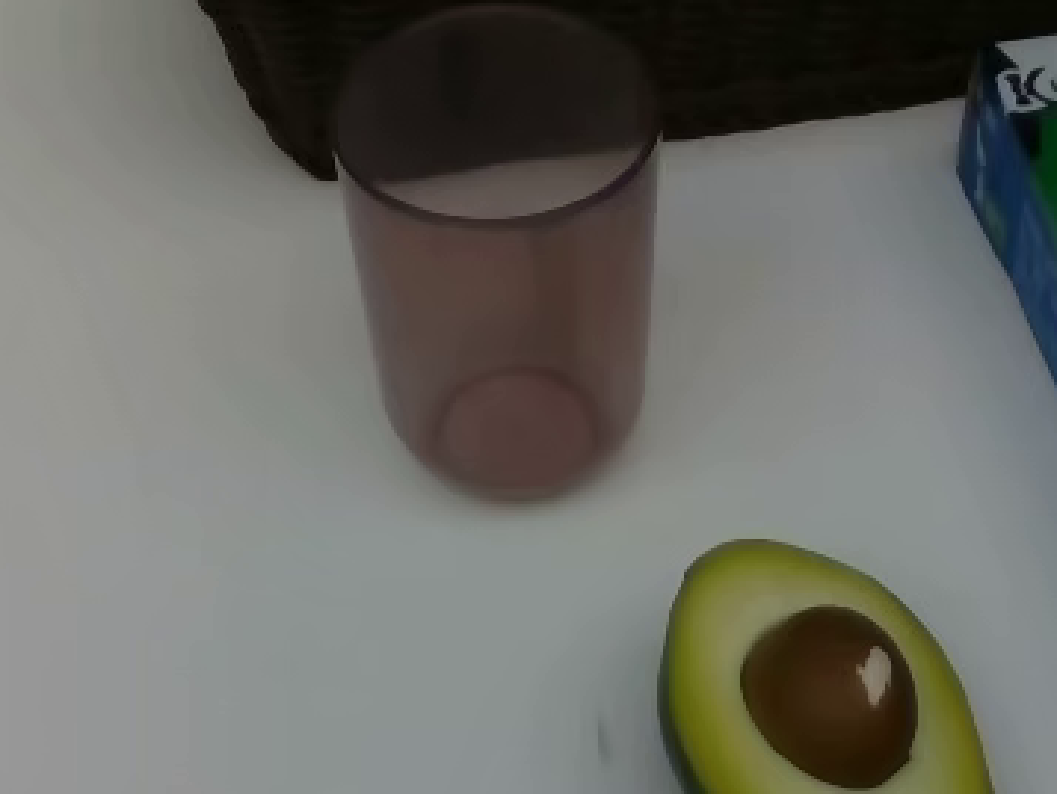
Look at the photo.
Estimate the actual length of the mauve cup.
close to 10.9 centimeters
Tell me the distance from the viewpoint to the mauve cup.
The depth is 39.2 centimeters.
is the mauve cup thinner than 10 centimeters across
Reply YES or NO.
YES
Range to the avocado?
34.7 centimeters from the camera.
